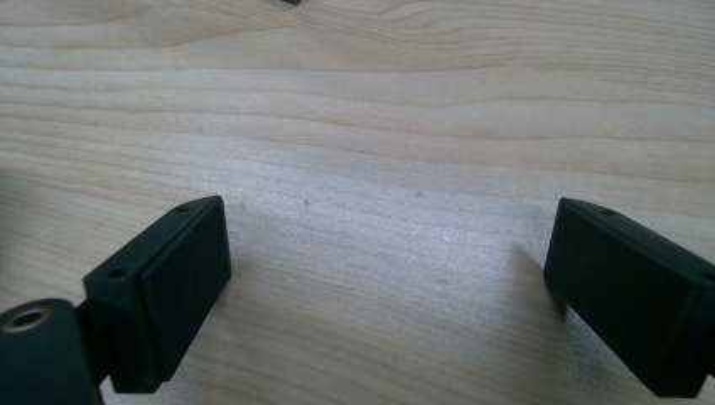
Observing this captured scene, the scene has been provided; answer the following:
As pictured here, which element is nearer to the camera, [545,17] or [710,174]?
[710,174]

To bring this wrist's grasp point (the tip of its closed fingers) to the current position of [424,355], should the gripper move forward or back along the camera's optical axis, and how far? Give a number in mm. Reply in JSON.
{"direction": "back", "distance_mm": 22}

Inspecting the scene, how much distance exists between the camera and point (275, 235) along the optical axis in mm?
104

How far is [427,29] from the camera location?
14.1cm

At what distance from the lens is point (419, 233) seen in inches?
4.10

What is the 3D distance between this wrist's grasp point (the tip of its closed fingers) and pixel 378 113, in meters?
0.04

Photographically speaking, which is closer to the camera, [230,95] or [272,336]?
[272,336]

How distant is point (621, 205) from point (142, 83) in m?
0.16

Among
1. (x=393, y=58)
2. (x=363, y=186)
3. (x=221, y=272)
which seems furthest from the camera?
(x=393, y=58)

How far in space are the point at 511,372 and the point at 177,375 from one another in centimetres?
8.1

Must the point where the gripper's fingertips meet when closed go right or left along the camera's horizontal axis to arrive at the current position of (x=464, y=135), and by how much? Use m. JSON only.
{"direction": "right", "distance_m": 0.026}

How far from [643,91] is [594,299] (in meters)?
0.10

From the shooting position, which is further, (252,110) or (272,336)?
(252,110)

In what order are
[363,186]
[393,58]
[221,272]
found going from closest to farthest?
[221,272] → [363,186] → [393,58]

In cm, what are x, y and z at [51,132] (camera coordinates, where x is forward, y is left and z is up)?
(11.9, 10.0, 2.3)

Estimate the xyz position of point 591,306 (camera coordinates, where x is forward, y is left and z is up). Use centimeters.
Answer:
(7.6, -4.9, -2.2)

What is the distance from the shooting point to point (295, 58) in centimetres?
13.4

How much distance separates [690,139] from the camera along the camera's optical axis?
119 mm

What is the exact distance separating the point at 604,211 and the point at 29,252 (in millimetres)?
147

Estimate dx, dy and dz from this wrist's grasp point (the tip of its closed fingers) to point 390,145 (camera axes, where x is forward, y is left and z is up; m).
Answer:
(0.005, -0.002, 0.024)

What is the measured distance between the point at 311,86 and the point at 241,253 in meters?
0.06

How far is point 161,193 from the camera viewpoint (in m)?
0.11

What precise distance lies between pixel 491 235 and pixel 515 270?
11mm

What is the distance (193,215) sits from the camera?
0.08m

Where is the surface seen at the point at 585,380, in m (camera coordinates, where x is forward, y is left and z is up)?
(0.088, -0.055, -0.043)

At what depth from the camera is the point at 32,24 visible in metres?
0.14

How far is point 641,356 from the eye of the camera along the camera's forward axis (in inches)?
2.53
